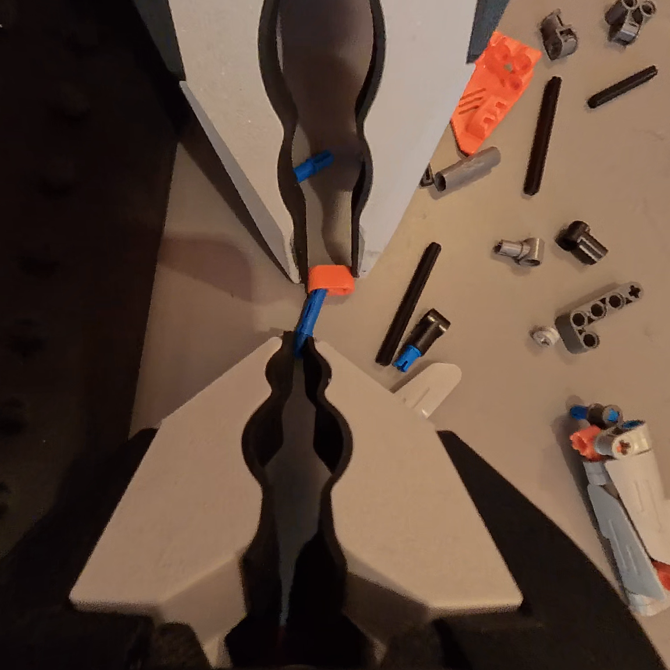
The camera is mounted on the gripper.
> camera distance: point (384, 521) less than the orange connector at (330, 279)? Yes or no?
Yes.
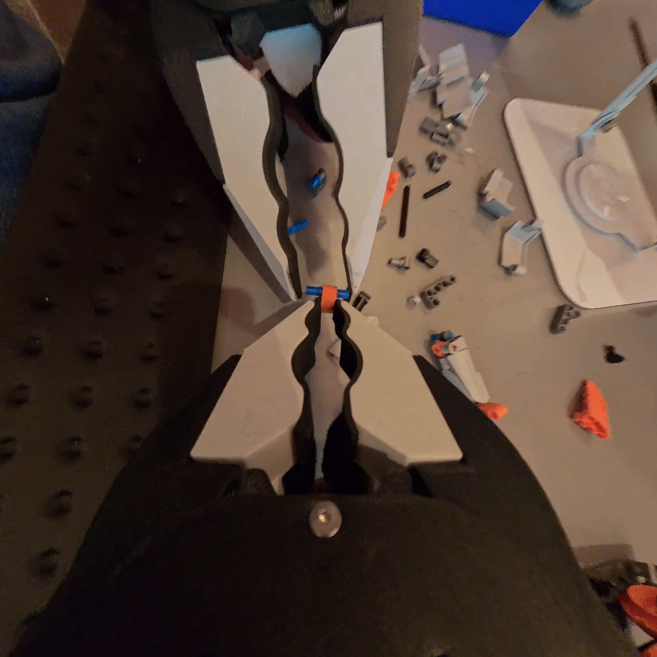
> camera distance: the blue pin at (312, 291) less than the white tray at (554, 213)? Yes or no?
Yes.
